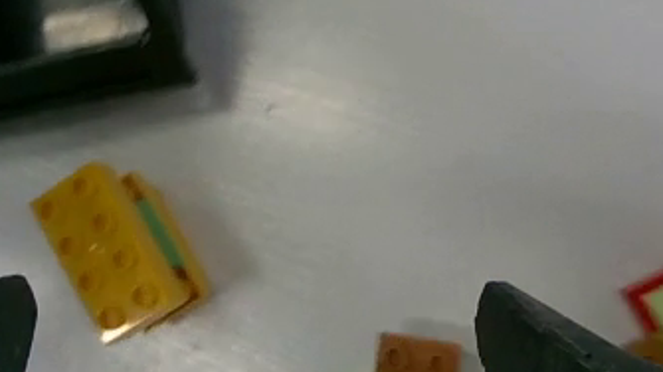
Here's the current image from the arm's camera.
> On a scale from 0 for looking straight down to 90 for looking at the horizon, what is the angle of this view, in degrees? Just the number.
10
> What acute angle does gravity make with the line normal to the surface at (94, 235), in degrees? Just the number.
5
